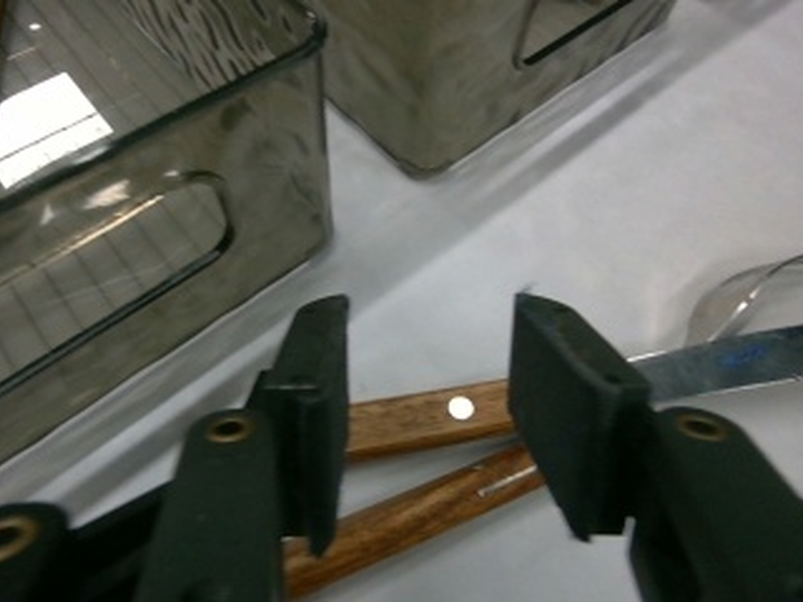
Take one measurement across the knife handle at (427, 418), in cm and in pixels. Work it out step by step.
True size: about 1.5 cm
Edge pixels: (423, 391), (432, 448)
Size in pixels = sqrt((432 - 423)^2 + (448 - 391)^2) = 58 px
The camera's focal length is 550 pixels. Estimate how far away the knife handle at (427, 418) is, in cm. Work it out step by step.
Distance from the camera = focal length * true size / size in pixels = 550 * 1.5 / 58 = 14.2 cm
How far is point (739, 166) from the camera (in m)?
0.200
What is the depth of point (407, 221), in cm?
18.5
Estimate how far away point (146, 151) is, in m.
0.101
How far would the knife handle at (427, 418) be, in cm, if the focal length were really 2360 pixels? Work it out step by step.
Distance from the camera = focal length * true size / size in pixels = 2360 * 1.5 / 58 = 61.0 cm
